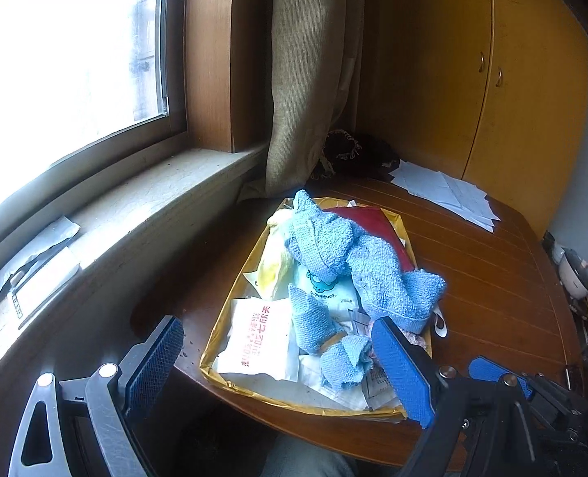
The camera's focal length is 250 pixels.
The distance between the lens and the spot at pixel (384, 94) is 25.6 in.
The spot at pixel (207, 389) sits 7.4 in from the camera.
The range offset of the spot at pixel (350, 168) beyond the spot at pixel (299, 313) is 16.3 in.
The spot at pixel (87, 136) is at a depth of 9.2 in.
